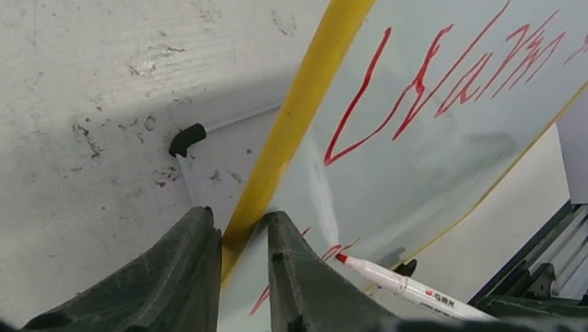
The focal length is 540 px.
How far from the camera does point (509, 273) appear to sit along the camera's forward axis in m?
0.63

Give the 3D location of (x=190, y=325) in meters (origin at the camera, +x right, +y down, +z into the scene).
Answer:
(-0.018, 0.028, 0.094)

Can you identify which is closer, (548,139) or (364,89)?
(364,89)

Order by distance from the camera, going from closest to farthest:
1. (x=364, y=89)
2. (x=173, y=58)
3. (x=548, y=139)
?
(x=364, y=89) → (x=173, y=58) → (x=548, y=139)

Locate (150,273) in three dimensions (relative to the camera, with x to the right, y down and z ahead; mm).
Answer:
(-25, 19, 94)

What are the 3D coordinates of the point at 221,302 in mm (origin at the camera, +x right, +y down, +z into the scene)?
(-24, 44, 174)

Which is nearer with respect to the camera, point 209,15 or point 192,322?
point 192,322

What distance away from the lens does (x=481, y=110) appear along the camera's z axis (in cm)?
23.3

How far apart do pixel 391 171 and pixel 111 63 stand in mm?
171

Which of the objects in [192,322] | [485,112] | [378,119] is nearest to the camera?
[192,322]

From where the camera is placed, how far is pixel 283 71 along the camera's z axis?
387 millimetres

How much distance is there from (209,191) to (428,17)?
22.5 cm

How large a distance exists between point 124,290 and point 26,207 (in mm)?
195

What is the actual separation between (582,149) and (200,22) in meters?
0.71

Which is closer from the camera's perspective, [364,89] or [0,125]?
[364,89]

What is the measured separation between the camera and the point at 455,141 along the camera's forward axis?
9.44 inches

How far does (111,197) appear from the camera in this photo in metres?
0.28

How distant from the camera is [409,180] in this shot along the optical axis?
9.13 inches

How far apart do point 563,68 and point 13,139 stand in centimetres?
28.0

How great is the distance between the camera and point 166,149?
0.31m

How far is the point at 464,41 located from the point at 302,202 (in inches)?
2.60

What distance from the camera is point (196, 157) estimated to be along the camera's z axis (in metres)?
0.33

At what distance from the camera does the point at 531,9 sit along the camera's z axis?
0.18 metres
